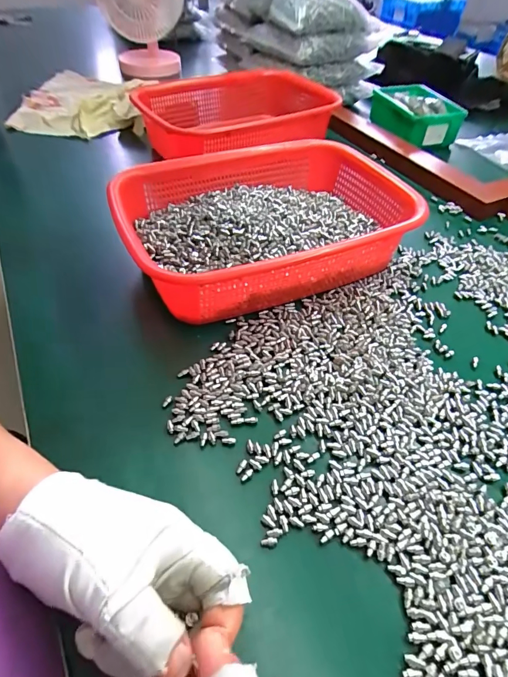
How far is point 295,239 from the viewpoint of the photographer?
1.289ft

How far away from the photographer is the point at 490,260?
1.407 ft

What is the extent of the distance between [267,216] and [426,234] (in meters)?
0.207

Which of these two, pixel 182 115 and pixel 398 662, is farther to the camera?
pixel 182 115

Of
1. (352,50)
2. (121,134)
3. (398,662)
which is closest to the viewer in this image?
(398,662)

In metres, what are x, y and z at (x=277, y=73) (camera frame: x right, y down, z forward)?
(0.041, -0.466, 0.686)

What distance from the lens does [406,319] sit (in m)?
0.370

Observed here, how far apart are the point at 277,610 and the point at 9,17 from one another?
1.532 metres

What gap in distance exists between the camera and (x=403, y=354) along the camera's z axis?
338mm

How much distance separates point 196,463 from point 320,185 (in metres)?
0.378

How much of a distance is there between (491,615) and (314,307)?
0.832 ft

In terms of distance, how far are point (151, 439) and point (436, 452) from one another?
20.5cm

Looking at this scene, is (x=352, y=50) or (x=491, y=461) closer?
(x=491, y=461)

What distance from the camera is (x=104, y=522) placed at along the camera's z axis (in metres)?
0.184

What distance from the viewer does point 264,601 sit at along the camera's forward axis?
0.727 ft

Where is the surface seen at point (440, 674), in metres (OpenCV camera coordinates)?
(0.094, 0.169, 0.197)

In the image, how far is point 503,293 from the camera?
1.307 ft

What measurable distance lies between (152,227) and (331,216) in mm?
197

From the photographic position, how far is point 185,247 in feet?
1.240

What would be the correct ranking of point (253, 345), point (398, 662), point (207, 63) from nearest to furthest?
point (398, 662)
point (253, 345)
point (207, 63)

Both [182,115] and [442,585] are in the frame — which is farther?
[182,115]

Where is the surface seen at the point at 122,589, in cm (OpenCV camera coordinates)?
(-5.4, 10.4, 16.1)

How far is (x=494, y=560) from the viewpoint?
9.13 inches
